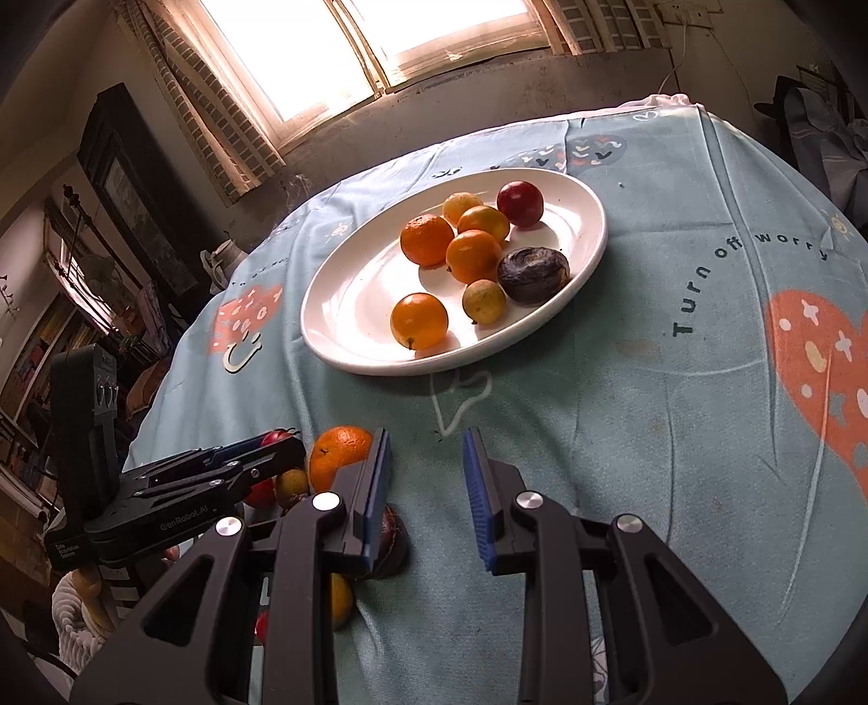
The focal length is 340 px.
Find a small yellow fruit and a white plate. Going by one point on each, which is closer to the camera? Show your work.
Small yellow fruit: pixel (483, 302), depth ≈ 19.2 cm
White plate: pixel (351, 297), depth ≈ 29.7 cm
Depths: 19.2 < 29.7
Answer: small yellow fruit
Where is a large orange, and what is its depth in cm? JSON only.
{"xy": [342, 446], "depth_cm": 16.2}
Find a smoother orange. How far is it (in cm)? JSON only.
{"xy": [426, 238], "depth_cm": 25.9}
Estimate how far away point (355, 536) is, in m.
0.069
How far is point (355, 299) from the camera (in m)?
0.294
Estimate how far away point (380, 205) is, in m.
0.425
